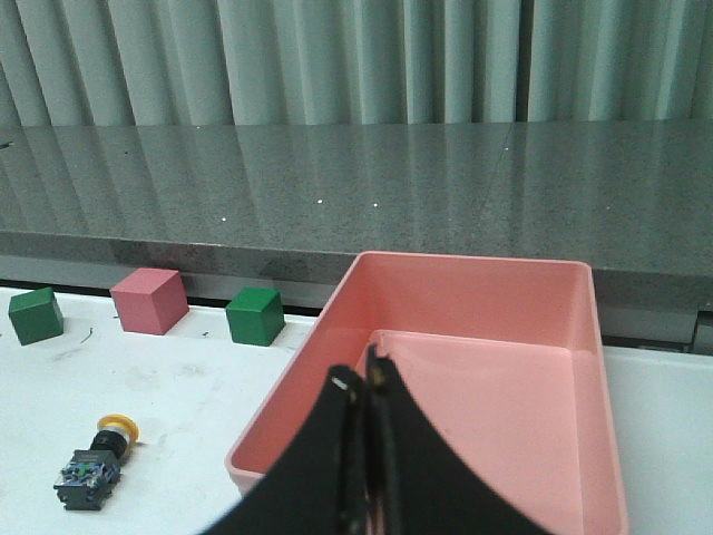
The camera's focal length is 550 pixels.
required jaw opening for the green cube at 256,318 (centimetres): 6.6
